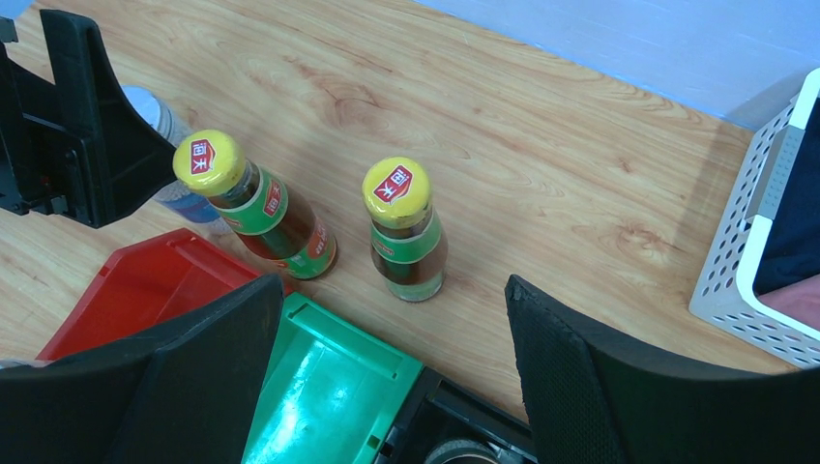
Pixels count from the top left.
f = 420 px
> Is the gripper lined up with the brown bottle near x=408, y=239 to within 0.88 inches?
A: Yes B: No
B
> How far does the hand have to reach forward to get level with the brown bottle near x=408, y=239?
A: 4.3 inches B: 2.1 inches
B
